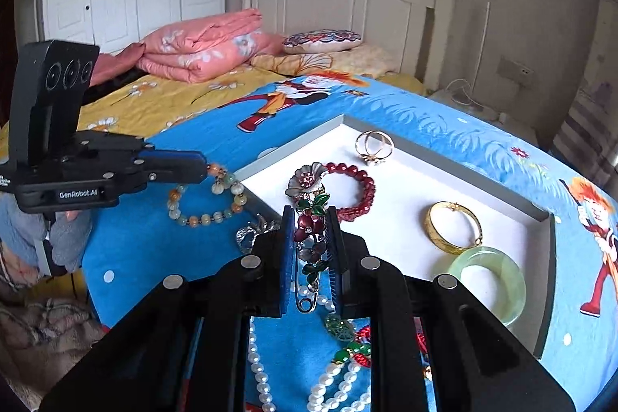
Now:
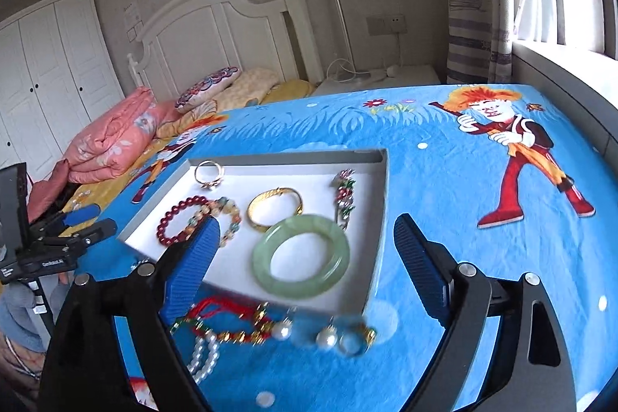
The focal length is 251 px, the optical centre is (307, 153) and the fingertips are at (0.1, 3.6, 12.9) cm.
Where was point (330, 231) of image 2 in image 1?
[511, 275]
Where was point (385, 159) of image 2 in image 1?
[550, 223]
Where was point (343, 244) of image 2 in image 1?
[523, 294]
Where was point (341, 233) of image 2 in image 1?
[522, 283]
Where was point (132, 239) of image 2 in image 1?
[251, 183]
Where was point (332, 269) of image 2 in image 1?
[515, 316]
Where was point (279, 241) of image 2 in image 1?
[463, 267]
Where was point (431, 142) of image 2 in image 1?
[562, 219]
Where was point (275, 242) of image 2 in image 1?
[462, 267]
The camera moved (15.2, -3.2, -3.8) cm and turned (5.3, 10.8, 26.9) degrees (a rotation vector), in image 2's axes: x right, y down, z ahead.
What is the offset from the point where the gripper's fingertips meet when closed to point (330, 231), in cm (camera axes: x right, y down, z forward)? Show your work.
In image 1: (511, 275)
Lens distortion: too large to triangulate
Depth by eye ≈ 19.8 cm
Right of the camera ≈ 1.8 cm
Down from the camera ≈ 6.4 cm
Offset = (right, down, depth) - fingertips = (1.8, 6.4, 19.8) - (0.1, 3.6, 12.9) = (1.7, 2.8, 6.9) cm
Between the fingers? no
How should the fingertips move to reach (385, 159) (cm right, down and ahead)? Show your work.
In image 1: (550, 223)
Lens distortion: too large to triangulate
Depth by eye ≈ 23.8 cm
Right of the camera ≈ 7.6 cm
Down from the camera ≈ 0.6 cm
Offset = (right, down, depth) - fingertips = (7.6, 0.6, 23.8) - (0.1, 3.6, 12.9) = (7.5, -3.0, 10.9) cm
Between the fingers? no
